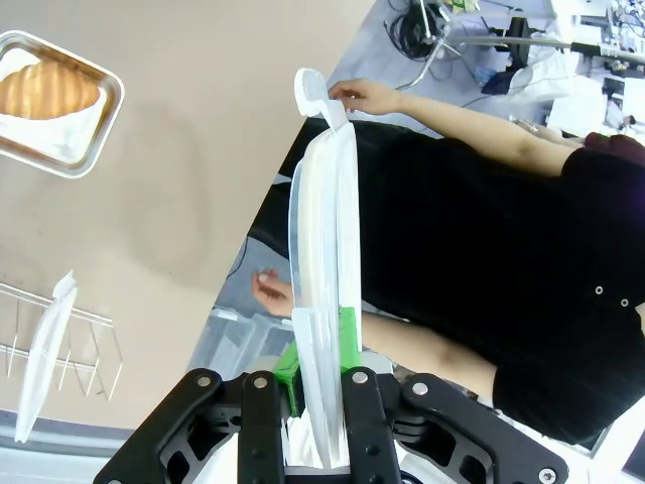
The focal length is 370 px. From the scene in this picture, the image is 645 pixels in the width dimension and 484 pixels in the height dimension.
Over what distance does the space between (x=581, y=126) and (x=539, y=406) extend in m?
4.07

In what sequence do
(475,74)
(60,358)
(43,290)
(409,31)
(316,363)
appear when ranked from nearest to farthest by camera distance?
(316,363) < (43,290) < (60,358) < (409,31) < (475,74)

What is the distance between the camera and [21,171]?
328mm

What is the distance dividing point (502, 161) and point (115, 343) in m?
0.65

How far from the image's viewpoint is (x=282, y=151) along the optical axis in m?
0.58

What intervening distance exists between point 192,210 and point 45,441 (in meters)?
1.43

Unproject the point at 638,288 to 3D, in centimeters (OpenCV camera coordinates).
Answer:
(37.0, 4.6, 31.3)

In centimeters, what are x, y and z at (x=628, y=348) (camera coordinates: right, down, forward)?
(35.7, 11.6, 30.9)

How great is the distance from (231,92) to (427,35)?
6.311ft

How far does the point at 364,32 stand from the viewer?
173.2 cm

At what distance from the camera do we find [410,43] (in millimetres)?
1919

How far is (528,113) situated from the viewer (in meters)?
3.00

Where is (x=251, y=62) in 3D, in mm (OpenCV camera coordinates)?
(-106, -277, 488)

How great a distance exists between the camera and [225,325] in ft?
5.35

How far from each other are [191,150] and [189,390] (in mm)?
445

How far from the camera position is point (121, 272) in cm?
46.2

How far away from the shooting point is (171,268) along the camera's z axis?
515 millimetres

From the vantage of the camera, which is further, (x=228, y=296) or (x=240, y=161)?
(x=228, y=296)

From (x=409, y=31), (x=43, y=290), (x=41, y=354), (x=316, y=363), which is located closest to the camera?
(x=316, y=363)

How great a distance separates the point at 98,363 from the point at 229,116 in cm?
42.3

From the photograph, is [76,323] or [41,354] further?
[76,323]

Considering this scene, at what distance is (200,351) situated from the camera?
1.58 metres

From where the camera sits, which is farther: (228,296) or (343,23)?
(228,296)
